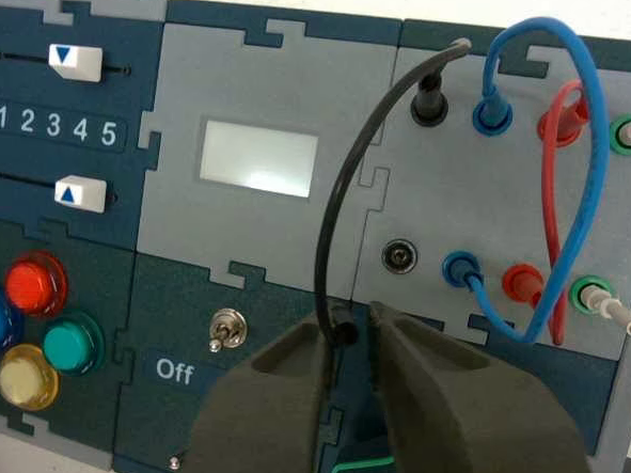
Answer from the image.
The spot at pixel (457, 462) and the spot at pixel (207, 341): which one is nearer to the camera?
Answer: the spot at pixel (457, 462)
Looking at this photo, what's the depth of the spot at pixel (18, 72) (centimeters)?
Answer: around 21.1 centimetres
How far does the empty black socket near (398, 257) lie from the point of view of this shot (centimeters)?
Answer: around 17.4 centimetres
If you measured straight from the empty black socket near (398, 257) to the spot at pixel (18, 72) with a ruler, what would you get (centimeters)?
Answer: around 19.3 centimetres
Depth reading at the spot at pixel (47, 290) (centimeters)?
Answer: around 21.0 centimetres
